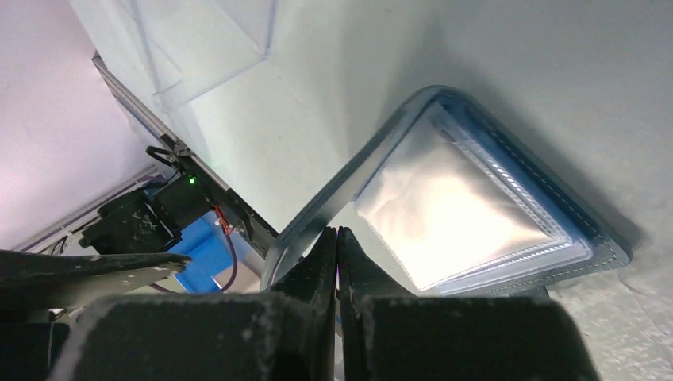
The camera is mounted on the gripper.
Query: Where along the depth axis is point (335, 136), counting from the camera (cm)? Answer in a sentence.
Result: The estimated depth of point (335, 136) from the camera is 18.7 centimetres.
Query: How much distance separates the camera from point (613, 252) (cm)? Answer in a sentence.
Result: In this image, the depth of point (613, 252) is roughly 10.7 centimetres.
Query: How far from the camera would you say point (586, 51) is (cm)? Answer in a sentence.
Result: Looking through the camera, point (586, 51) is about 8.3 centimetres away.
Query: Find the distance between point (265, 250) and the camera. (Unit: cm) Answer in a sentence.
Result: The picture puts point (265, 250) at a depth of 46.8 centimetres.
